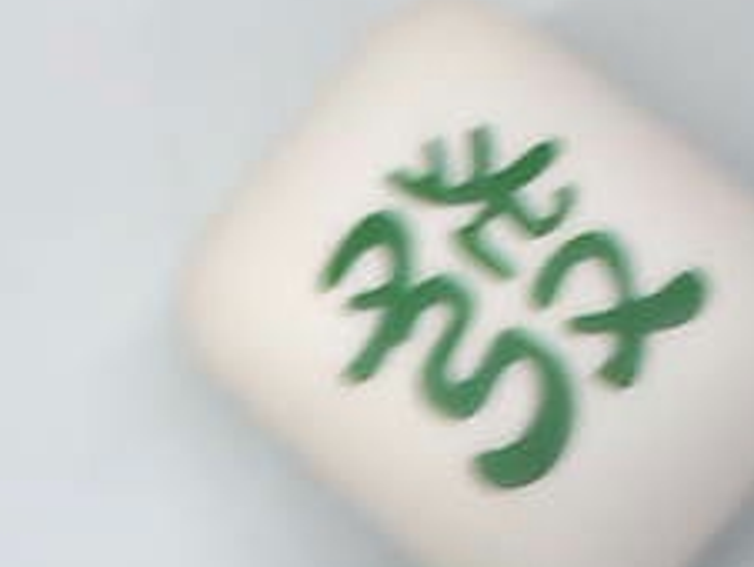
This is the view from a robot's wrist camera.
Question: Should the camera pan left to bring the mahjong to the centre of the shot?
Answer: no

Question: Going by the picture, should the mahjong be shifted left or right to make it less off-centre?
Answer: left

